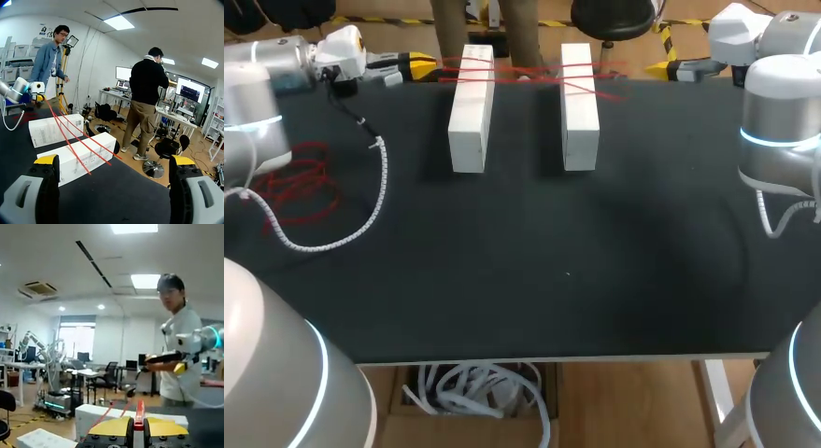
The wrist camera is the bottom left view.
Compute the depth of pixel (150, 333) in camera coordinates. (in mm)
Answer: Maybe 5179 millimetres.
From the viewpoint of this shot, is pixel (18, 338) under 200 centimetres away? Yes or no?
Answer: No
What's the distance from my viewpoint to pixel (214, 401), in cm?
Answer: 148.3 centimetres from the camera.
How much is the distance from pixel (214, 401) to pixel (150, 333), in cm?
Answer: About 378.1 centimetres apart.
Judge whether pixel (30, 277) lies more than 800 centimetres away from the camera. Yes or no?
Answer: No
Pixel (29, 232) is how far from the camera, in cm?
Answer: Somewhere near 191.4 centimetres.
